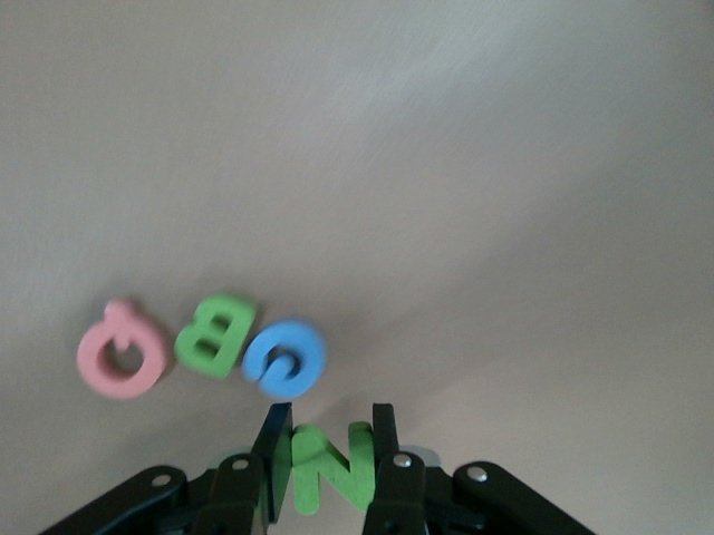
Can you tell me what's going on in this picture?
A black two-fingered gripper is holding a green piece shaped like an N. Just beyond it, three more colourful character-shaped pieces, one pink, one green and one blue, lie in a row on a plain surface. The rest of the surface is empty.
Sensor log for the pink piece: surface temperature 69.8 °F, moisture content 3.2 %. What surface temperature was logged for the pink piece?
The logged surface temperature of the pink piece is 69.8 °F.
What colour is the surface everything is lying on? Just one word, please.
Grey
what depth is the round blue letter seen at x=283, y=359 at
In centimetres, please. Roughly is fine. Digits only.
18
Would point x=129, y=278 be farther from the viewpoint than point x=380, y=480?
Yes
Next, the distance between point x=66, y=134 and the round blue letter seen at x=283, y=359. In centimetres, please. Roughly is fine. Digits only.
12
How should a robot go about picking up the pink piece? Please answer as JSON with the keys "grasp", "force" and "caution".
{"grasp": "pinch the ring across its outer edges from above", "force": "gentle", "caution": "put down the piece already held first, and avoid bumping the neighbouring piece"}
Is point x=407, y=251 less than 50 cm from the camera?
Yes
